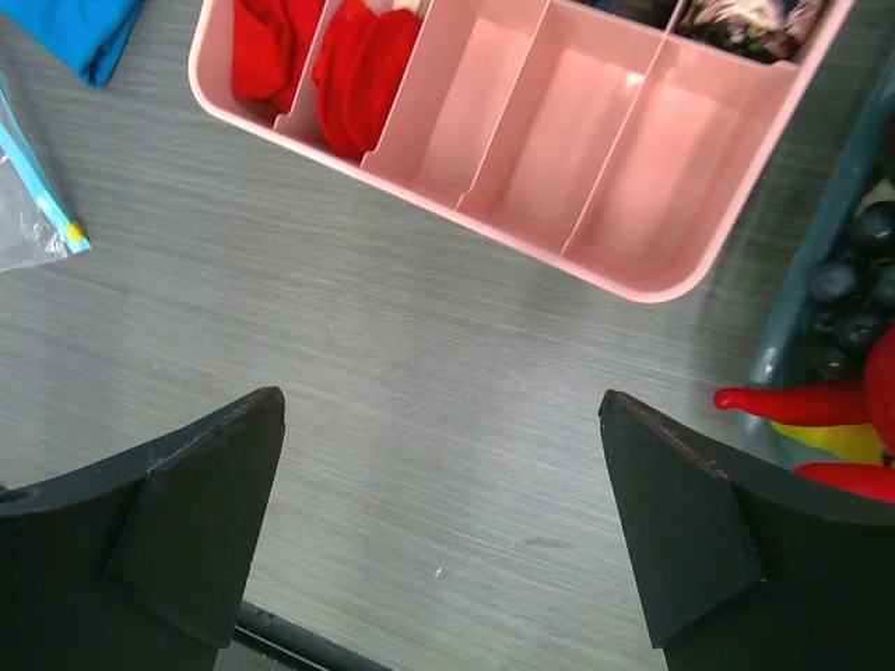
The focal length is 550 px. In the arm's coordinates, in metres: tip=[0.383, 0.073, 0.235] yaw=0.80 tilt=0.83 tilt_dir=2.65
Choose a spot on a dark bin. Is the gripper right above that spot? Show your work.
Dark bin: at (804, 292)
Spot straight below the gripper: (544, 335)
Error right in the image: about 0.126 m
Error up in the image: about 0.030 m
Image right, in the arm's axes = (cos(yaw), sin(yaw)) = (cos(0.80), sin(0.80)) = (0.697, 0.717)
Image up, in the arm's axes = (-sin(yaw), cos(yaw)) = (-0.717, 0.697)
Move = error right * image right + error up * image up = 0.126 * (0.697, 0.717) + 0.030 * (-0.717, 0.697) = (0.066, 0.111) m
New position = tip + move = (0.383, 0.073) + (0.066, 0.111) = (0.449, 0.184) m
Distance to move = sqrt(0.066^2 + 0.111^2) = 0.129 m
Lined up (within 0.02 m)? 0.129 >= 0.02, so no
